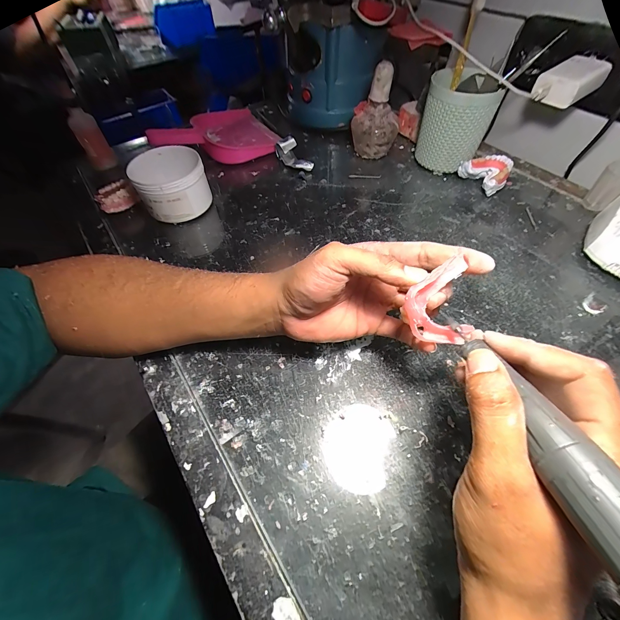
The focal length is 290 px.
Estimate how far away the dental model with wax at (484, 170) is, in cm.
42.8
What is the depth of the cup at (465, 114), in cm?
43.1
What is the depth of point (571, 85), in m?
0.36
